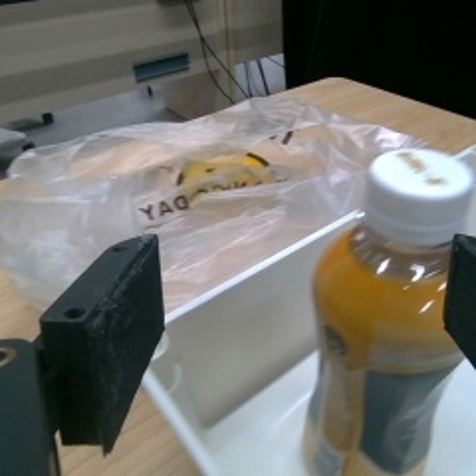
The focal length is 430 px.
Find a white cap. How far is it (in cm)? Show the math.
Pixel: (419, 191)
Edges: (367, 191), (468, 203)
Size in the image = √((468 - 367)² + (203 - 191)²) = 102 px
Actual size ≈ 2.8 cm
Depth = focal length · actual size / size in the image = 430 · 2.8 / 102 = 11.8 cm
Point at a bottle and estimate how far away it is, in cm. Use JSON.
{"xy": [389, 352], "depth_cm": 13.3}
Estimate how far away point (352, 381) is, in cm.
15.0
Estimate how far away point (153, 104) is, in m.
2.22
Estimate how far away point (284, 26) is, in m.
1.56
